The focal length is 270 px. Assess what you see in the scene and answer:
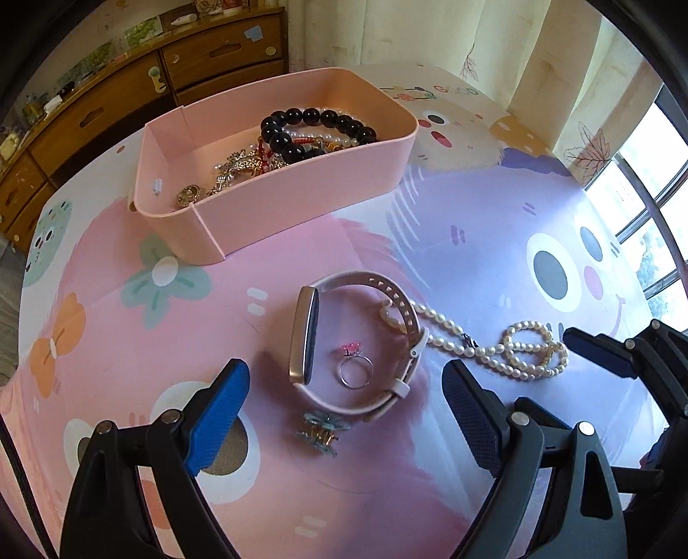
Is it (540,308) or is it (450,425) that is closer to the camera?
(450,425)

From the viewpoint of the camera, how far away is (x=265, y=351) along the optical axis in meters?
0.127

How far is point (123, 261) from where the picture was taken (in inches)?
5.59

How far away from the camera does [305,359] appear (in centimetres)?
10.4

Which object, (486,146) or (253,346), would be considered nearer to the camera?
(253,346)

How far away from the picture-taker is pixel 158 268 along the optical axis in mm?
141

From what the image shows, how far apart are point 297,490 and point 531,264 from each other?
0.674ft

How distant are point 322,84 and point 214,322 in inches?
8.42

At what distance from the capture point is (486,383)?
0.409ft

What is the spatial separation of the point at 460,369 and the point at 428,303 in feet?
0.167

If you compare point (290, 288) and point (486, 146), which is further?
point (486, 146)

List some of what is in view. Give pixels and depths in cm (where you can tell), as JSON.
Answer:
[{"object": "small green flower clip", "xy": [320, 430], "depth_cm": 10.5}, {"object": "pink tray", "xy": [301, 202], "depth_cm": 14.0}, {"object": "pale pink watch", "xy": [308, 336], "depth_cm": 10.8}, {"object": "silver ring", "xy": [355, 370]}, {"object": "black bead bracelet", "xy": [318, 125]}]

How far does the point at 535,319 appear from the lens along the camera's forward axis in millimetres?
140

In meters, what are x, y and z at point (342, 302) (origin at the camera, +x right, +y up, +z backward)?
(0.000, -0.006, -0.139)

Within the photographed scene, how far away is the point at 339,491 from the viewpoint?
0.102 metres

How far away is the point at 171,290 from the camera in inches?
5.37

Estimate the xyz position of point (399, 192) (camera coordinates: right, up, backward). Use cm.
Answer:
(3.9, 6.8, -17.1)

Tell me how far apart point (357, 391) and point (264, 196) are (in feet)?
0.348
